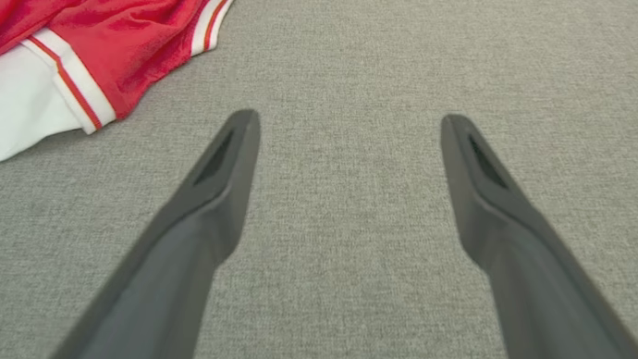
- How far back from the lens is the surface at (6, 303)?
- Around 18.4 cm.
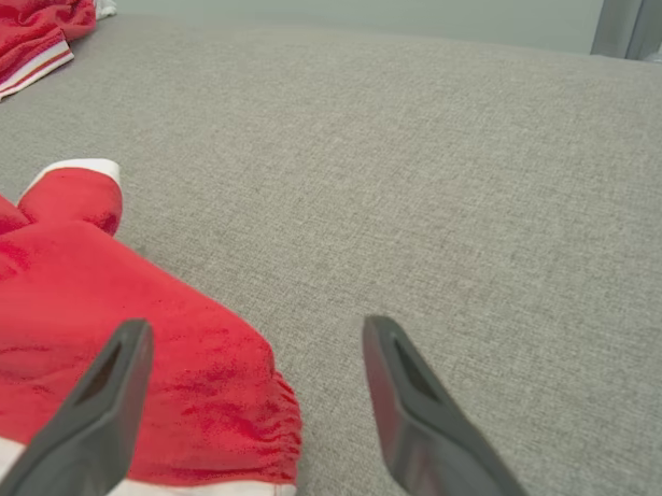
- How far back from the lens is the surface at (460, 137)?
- Around 28.4 cm.
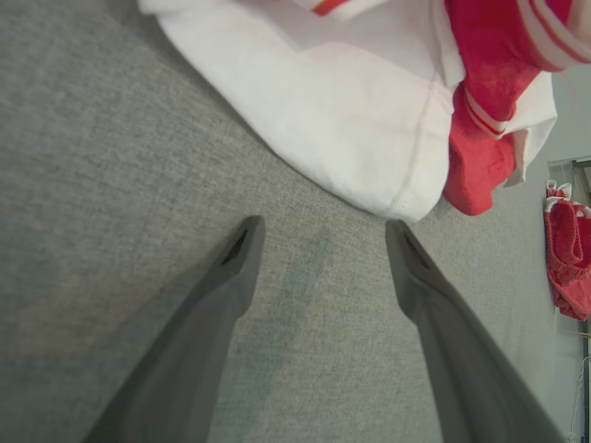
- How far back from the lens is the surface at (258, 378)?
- Around 10.2 cm.
